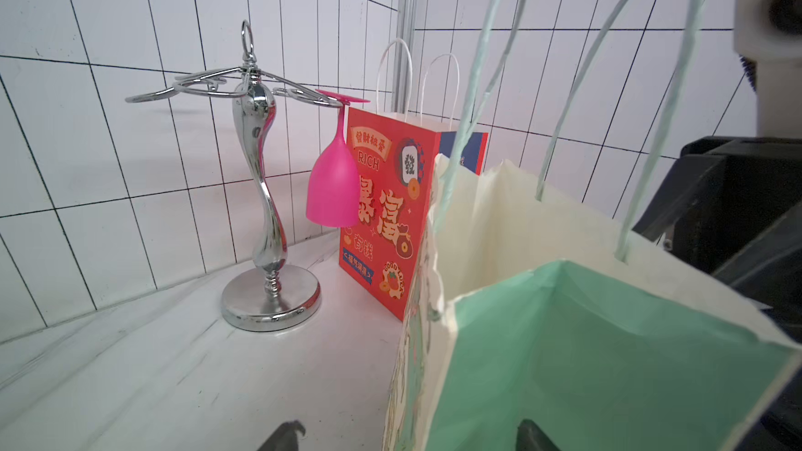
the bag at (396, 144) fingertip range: 371 millimeters.
